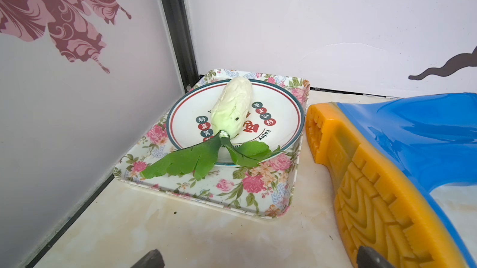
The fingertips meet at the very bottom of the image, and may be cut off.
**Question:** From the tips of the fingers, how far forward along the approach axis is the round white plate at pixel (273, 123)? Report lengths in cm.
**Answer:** Measured along the approach axis, the fingertips are short of the round white plate at pixel (273, 123) by 22.6 cm.

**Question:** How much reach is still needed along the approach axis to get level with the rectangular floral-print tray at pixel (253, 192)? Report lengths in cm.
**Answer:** The approach-axis offset between the TCP and the rectangular floral-print tray at pixel (253, 192) is 12.0 cm.

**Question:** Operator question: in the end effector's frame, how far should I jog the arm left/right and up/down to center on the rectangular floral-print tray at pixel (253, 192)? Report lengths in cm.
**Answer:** The sideways and vertical offset from the gripper's axis to the rectangular floral-print tray at pixel (253, 192) is 0.3 cm left and 5.5 cm down.

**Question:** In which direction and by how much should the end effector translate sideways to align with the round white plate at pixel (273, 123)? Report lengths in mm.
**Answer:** The left/right gap between the gripper fingers and the round white plate at pixel (273, 123) measures 27 mm right.

